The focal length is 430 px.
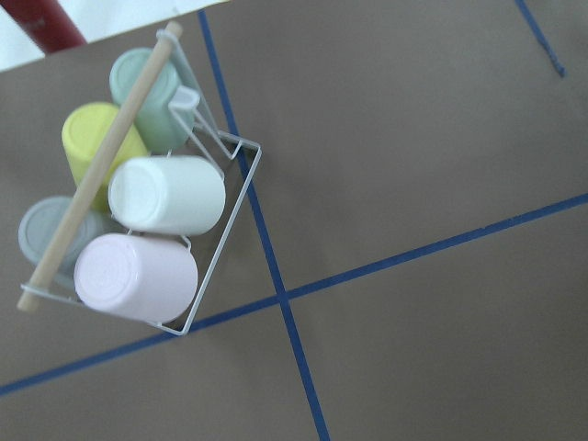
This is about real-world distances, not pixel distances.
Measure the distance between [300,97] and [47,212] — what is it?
0.319m

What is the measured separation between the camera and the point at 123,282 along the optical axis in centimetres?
31.4

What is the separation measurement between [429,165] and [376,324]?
0.194 meters

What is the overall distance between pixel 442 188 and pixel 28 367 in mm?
498

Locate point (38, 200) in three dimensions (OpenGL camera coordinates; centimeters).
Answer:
(-31.0, 2.7, -51.6)

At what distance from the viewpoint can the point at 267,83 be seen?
54.1 centimetres

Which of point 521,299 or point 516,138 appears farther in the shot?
point 516,138

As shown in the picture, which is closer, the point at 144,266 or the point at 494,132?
the point at 144,266

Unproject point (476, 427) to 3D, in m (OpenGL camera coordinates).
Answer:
(0.179, -0.202, -0.420)

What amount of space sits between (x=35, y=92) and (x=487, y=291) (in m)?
0.606

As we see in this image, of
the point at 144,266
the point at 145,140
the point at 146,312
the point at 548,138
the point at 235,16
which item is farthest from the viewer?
the point at 235,16

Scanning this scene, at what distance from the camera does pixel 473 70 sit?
0.529 m

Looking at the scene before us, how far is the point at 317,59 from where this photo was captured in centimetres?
54.6

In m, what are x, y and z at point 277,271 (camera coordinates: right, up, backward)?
(-0.019, -0.054, -0.475)

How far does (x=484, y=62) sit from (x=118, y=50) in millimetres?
474

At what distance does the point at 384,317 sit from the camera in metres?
0.454

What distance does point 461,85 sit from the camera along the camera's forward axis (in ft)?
1.719

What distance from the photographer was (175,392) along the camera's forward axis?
17.53 inches

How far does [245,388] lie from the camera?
44.3cm

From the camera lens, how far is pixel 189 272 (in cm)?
37.7

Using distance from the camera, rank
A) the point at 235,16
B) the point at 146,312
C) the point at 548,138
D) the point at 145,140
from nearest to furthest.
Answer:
the point at 146,312, the point at 145,140, the point at 548,138, the point at 235,16

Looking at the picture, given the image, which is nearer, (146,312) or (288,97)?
(146,312)

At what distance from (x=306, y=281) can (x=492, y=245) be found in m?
0.208
